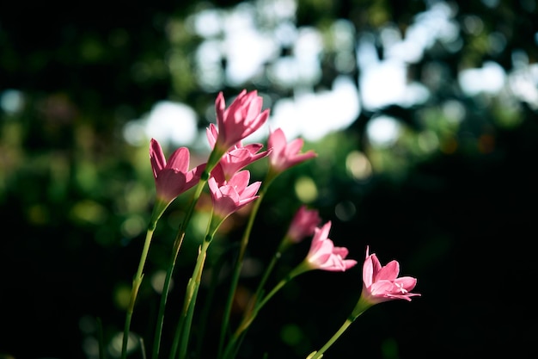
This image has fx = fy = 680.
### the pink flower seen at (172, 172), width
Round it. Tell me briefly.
Just about 0.05 m.

